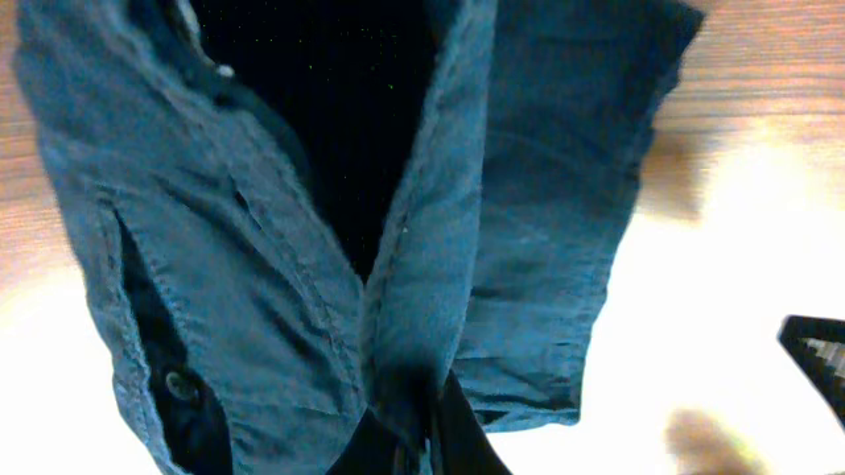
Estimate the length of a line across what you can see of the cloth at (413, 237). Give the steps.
Actual span ≈ 31.9 cm
Edges: (69, 237), (621, 237)
Span in the image = 621 - 69 = 552 px
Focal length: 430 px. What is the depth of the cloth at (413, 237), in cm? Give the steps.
Distance from the camera = focal length × actual span / span in the image = 430 × 31.9 / 552 = 24.8 cm
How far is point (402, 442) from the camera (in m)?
0.065
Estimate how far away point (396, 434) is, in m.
0.065
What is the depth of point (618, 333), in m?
0.296
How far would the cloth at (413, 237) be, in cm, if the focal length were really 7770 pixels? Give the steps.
Distance from the camera = focal length × actual span / span in the image = 7770 × 31.9 / 552 = 449.0 cm
